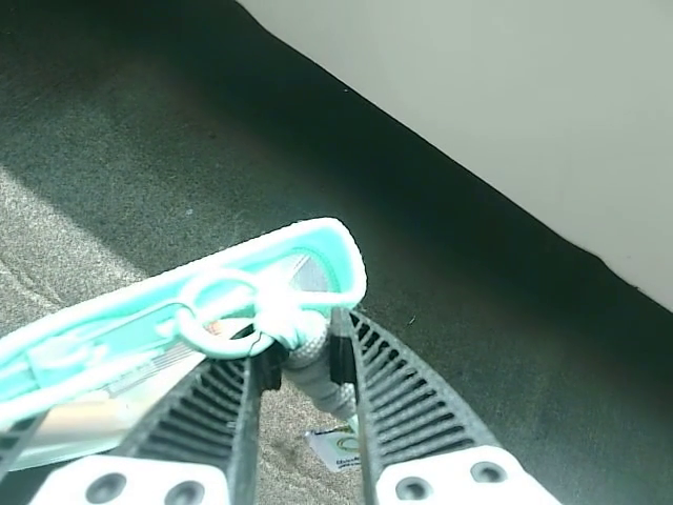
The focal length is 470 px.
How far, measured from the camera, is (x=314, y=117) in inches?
16.41

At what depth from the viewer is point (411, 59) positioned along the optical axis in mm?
359

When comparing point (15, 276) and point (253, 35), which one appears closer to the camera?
point (15, 276)

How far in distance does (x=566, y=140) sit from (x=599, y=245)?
109 millimetres

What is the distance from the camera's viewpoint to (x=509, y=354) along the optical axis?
0.357 meters

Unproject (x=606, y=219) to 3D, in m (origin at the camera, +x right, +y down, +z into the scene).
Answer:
(0.204, -0.027, 0.379)

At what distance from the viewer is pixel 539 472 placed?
32.1cm

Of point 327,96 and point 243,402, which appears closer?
point 243,402

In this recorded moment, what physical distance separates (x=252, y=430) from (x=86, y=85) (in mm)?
372

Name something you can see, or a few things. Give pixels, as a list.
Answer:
- grey cord (315, 374)
- zipper pull ring (216, 305)

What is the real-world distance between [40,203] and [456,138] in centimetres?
31.1

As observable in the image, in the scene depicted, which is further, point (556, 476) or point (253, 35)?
point (253, 35)

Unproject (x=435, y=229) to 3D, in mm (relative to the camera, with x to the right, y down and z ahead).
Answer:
(71, -19, 392)

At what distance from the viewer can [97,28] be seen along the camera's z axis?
1.316ft

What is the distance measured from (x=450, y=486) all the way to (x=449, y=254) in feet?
1.056

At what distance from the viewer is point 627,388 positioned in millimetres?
367

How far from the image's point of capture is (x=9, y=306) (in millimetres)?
288

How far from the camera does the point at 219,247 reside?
0.340 meters
